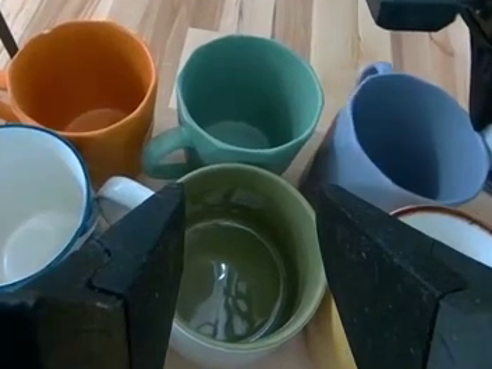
[request] In image terms, which way, right or left, should the gripper shift to go from the smooth blue-grey ceramic mug at pixel (400, 152) over to the orange mug at pixel (78, 80)?
[reply] left
[request] Which way would a fan aimed from the orange mug at pixel (78, 80) at the smooth blue-grey ceramic mug at pixel (400, 152) push the air, right or left as seen by the camera?
[reply] right
